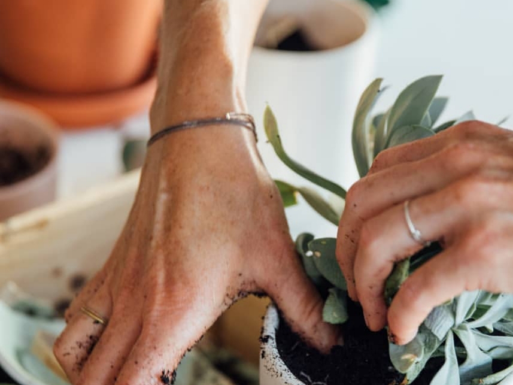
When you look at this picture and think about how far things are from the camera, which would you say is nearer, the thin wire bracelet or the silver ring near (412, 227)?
the silver ring
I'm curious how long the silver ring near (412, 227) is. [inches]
~0.8 in
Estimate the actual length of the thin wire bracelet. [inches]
~2.1 in
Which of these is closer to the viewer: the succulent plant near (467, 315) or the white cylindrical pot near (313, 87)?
the succulent plant
